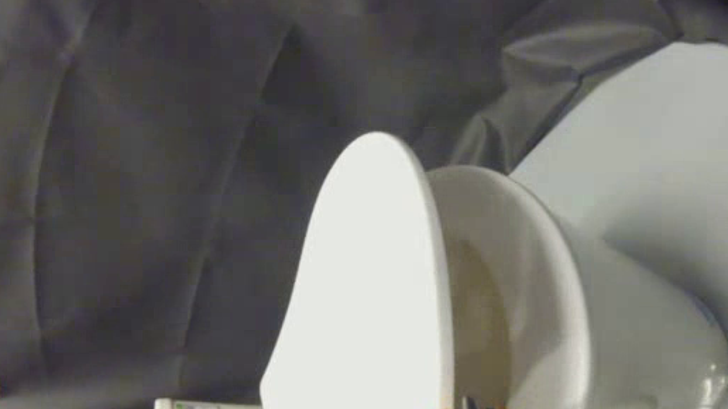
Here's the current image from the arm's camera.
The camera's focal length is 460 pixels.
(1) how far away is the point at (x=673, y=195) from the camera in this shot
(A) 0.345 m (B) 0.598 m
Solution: B
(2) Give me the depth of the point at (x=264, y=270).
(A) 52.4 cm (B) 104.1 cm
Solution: B
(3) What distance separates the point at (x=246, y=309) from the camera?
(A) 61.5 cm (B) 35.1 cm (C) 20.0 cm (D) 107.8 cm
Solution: D
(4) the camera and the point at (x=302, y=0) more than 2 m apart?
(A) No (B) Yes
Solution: A
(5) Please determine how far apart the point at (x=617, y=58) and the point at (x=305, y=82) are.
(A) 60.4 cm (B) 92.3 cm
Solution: A
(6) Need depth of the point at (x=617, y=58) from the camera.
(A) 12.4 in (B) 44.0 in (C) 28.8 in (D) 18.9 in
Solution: C
